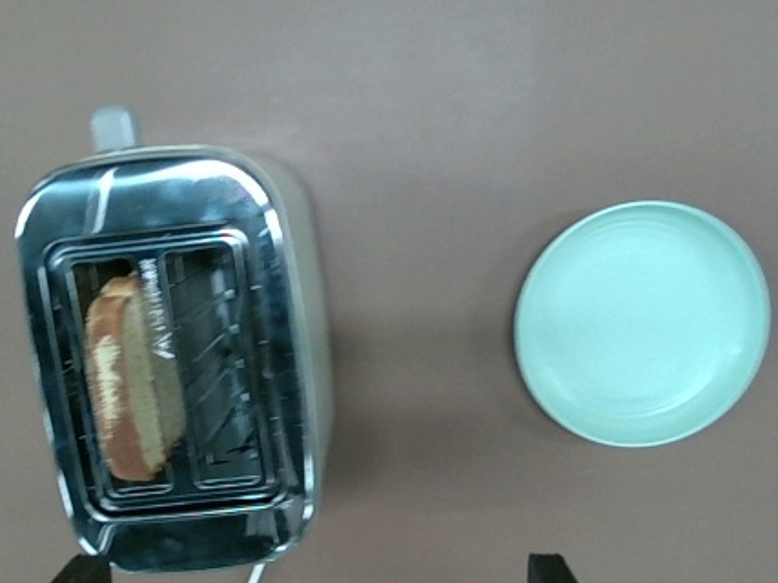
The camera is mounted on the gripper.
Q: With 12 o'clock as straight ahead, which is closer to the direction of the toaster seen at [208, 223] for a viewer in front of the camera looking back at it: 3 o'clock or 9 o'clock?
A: 3 o'clock
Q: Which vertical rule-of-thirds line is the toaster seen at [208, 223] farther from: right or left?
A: right
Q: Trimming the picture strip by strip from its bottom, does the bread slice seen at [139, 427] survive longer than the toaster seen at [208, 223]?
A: no
